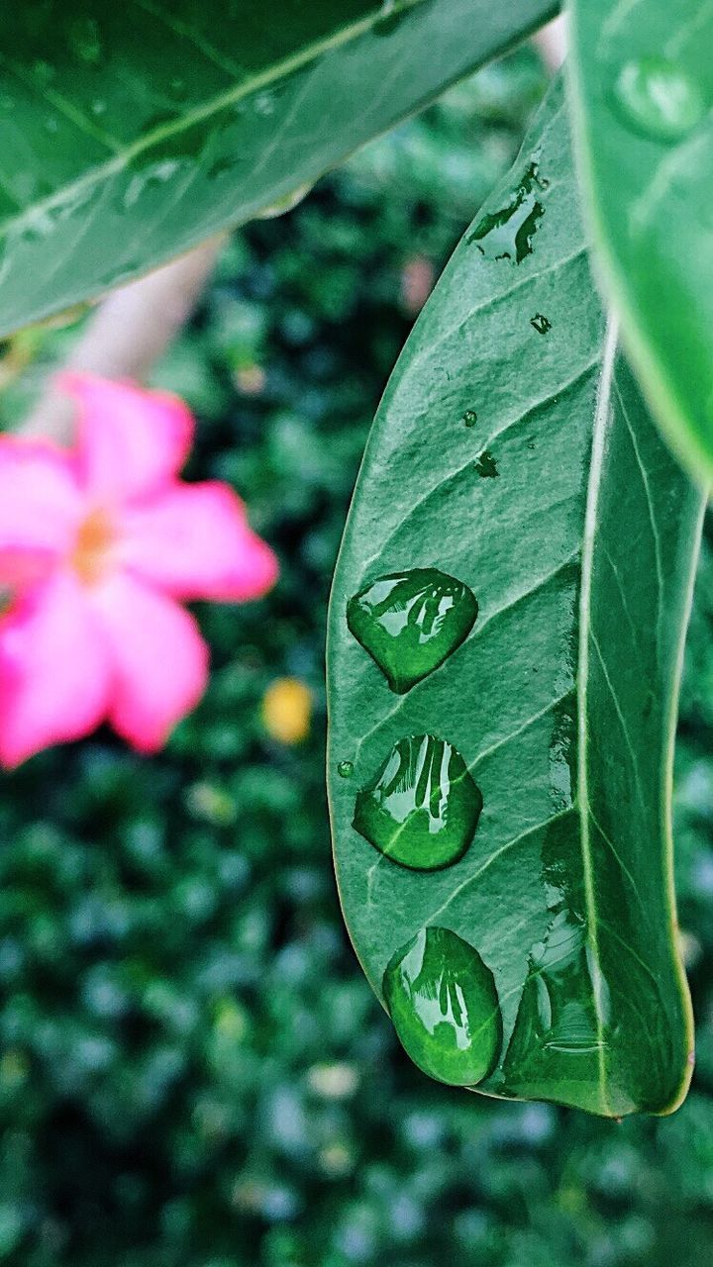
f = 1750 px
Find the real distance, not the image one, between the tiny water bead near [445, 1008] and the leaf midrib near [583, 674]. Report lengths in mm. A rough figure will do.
About 21 millimeters
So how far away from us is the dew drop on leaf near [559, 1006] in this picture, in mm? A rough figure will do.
About 102 millimeters
